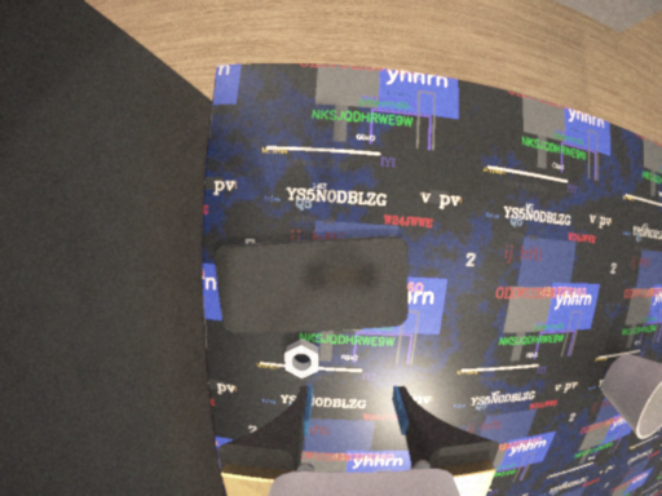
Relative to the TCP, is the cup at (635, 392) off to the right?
yes
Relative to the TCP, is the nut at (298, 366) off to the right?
no
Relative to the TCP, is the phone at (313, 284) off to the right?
no
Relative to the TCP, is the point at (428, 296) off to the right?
yes
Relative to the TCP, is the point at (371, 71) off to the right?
yes
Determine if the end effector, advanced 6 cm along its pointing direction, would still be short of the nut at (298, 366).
yes
